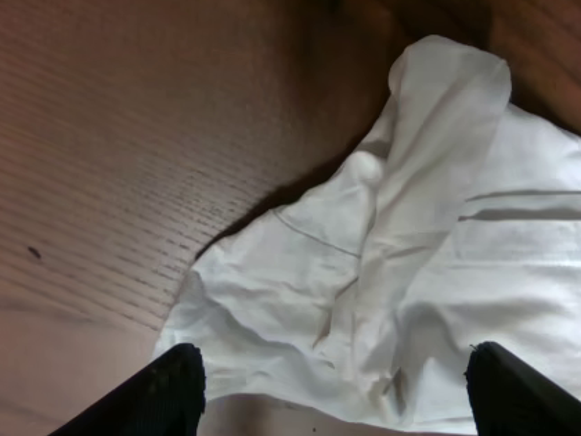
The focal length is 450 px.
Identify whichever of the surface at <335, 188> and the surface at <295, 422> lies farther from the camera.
surface at <295, 422>

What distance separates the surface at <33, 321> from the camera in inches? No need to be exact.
9

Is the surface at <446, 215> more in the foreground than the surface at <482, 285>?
Yes.

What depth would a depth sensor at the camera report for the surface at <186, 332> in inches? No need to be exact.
9

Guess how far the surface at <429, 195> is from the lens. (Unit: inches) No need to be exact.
7

